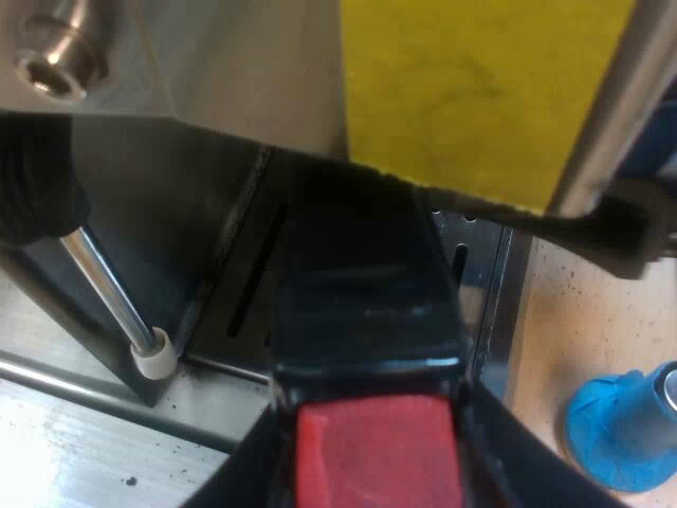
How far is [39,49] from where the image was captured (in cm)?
7.5

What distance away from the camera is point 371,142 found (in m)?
0.074

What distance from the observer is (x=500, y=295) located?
0.264 meters

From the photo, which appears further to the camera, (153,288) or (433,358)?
(153,288)

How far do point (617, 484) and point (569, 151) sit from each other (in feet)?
0.815

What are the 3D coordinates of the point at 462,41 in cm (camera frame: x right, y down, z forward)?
(1.1, -2.1, 6.1)

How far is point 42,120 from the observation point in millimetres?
130

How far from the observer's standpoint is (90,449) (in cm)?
23.5

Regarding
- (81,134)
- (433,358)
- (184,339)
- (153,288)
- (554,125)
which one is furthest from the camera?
(184,339)

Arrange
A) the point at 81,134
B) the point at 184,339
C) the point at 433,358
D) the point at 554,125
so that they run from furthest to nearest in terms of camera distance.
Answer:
1. the point at 184,339
2. the point at 81,134
3. the point at 433,358
4. the point at 554,125

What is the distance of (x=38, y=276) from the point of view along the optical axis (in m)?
0.171

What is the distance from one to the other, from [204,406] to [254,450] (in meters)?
0.168

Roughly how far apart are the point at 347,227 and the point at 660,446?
0.211m

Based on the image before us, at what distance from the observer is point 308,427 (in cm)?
8.3

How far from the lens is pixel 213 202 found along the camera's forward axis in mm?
254

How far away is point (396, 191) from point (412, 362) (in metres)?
0.032

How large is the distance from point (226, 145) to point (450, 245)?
101mm

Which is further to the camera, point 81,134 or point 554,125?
point 81,134

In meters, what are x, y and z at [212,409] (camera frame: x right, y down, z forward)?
(-0.051, 0.052, 0.241)

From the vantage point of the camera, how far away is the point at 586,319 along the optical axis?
0.318 m

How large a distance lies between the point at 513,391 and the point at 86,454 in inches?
7.26

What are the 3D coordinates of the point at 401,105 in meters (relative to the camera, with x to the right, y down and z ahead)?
(0.006, -0.018, 0.068)

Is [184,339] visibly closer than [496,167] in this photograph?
No
